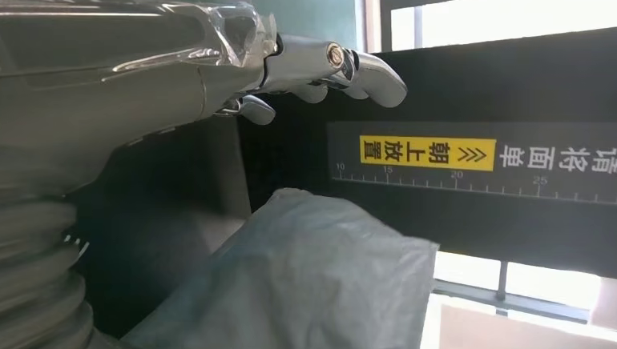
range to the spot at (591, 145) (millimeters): 215
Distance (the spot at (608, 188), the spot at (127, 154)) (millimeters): 326
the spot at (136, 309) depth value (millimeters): 268
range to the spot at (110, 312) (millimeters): 249
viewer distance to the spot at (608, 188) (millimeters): 218
